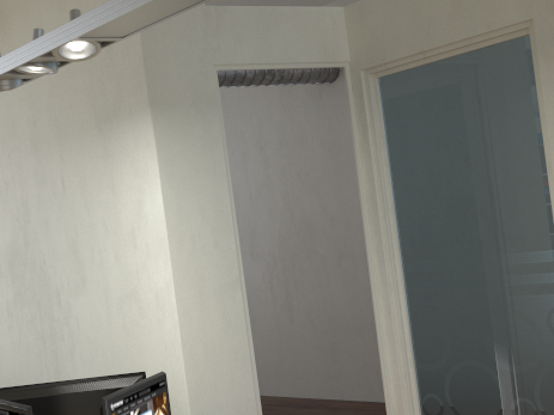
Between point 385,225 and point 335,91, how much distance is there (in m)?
4.42

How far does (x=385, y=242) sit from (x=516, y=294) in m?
1.00

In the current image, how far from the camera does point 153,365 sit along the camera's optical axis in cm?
689

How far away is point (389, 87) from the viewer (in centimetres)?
782

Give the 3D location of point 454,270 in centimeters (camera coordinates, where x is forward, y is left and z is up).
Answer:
(753, -112, -43)

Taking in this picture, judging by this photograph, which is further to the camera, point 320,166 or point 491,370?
point 320,166

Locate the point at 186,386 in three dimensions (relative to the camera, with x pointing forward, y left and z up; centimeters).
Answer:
(666, 55, -112)

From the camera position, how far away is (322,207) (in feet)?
40.3

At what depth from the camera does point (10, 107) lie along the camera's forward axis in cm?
798

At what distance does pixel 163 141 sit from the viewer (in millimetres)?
6752

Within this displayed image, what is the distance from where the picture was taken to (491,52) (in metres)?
7.24

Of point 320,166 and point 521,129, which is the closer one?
point 521,129

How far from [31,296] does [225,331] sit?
184 centimetres

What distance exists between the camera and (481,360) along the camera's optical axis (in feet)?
24.4

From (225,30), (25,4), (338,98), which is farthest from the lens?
(338,98)

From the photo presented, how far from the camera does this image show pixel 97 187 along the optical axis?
23.6 ft

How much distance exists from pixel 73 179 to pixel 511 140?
9.16 feet

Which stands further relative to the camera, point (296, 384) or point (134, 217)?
point (296, 384)

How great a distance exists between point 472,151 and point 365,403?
5.14 meters

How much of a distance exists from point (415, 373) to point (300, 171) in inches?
196

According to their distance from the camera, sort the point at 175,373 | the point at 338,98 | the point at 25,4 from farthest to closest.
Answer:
the point at 338,98
the point at 25,4
the point at 175,373

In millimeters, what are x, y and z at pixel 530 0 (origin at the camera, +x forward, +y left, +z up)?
(6932, -1416, 1197)

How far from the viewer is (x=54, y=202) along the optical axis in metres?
7.62
